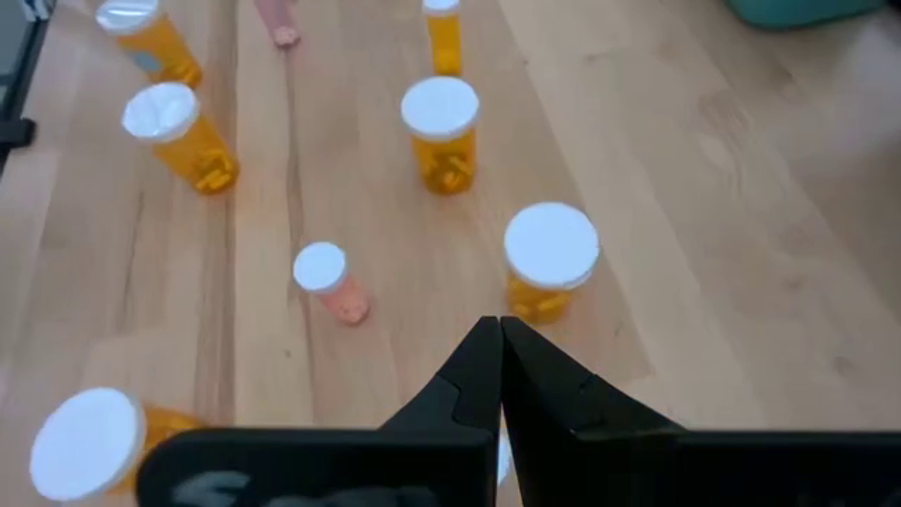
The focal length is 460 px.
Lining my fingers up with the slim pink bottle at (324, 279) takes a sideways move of 2.9 in left.
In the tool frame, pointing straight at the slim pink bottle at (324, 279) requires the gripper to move down.
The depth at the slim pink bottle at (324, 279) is 8.8 in.
